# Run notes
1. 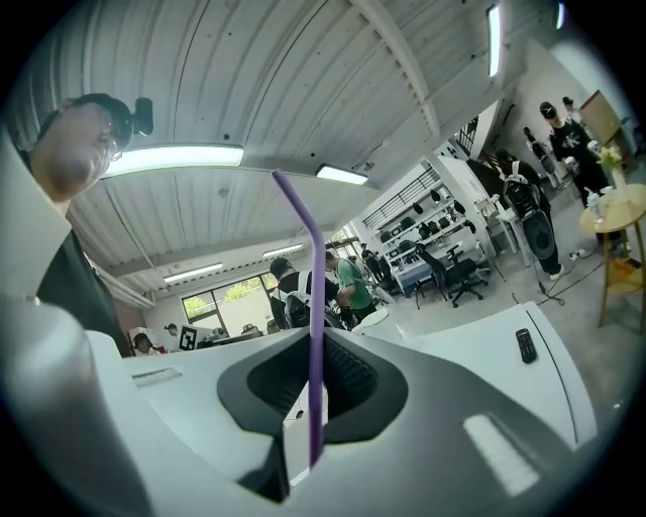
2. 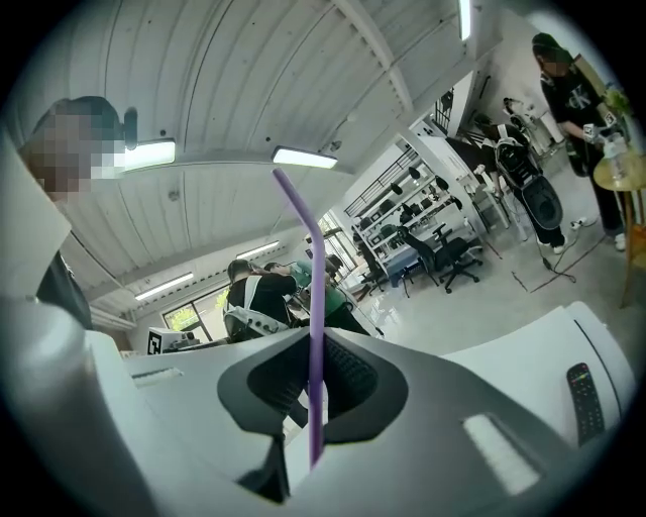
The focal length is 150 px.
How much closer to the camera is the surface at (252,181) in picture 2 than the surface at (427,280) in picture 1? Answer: 0.59 m
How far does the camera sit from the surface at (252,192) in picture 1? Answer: 2.06 m
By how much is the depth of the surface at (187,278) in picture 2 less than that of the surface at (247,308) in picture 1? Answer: 2.04 m
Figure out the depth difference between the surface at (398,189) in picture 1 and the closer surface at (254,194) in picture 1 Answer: 5.74 m
